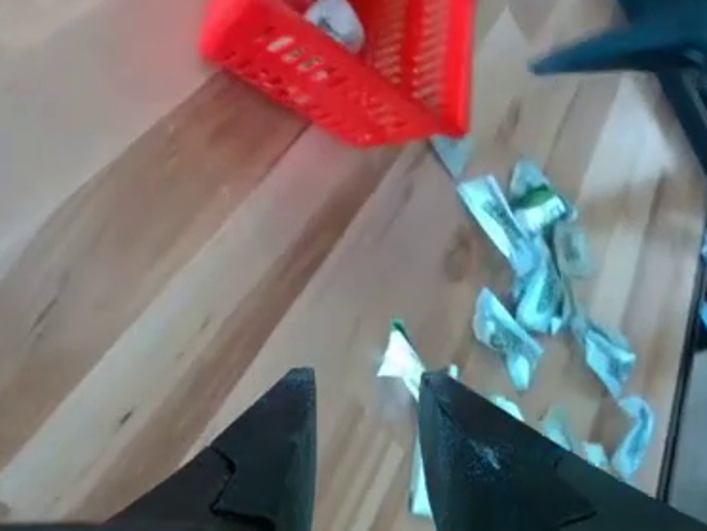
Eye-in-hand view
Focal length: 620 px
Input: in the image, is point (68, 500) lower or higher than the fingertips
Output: lower
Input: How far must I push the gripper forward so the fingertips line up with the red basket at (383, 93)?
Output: roughly 6.1 in
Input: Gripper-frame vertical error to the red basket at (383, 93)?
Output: 1.9 in up
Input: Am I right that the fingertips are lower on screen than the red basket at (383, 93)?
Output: yes
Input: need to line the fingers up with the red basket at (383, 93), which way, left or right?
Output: right
